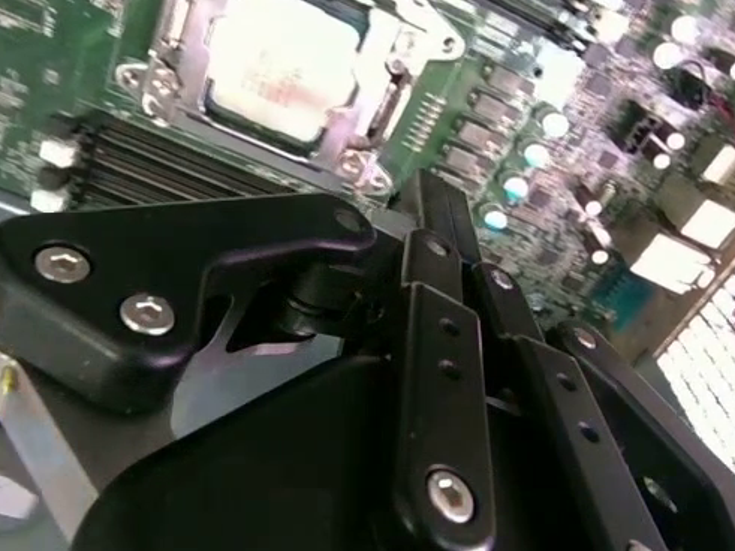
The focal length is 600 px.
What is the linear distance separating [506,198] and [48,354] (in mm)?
182

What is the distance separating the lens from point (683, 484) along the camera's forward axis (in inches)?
3.73

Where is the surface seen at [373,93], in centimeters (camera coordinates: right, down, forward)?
(0.2, -6.2, 19.9)

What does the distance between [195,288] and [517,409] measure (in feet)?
0.17

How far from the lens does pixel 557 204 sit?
0.23 meters

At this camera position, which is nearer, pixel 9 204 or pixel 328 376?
pixel 328 376

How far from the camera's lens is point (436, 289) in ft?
0.35

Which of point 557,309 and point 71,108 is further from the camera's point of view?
point 557,309

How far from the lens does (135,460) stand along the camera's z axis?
71mm

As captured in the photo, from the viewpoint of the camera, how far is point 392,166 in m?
0.22

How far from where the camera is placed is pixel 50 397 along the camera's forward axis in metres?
0.07

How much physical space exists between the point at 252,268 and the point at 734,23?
18.7 centimetres

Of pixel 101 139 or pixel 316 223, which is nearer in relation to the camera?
pixel 316 223

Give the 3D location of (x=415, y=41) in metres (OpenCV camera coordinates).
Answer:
(0.016, -0.076, 0.189)

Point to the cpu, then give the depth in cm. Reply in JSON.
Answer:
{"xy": [282, 60], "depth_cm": 19.2}

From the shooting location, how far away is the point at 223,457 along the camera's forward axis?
0.07m

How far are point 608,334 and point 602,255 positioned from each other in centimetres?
4.0

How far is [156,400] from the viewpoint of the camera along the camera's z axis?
0.248ft
